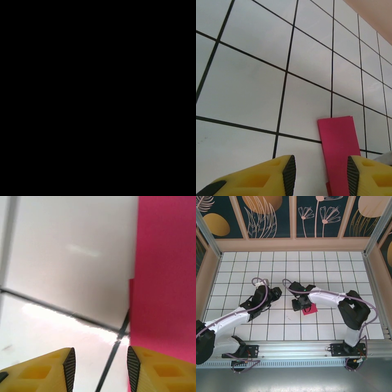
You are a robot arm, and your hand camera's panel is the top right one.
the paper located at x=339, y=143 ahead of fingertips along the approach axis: 6.5 in
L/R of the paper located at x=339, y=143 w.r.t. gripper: right
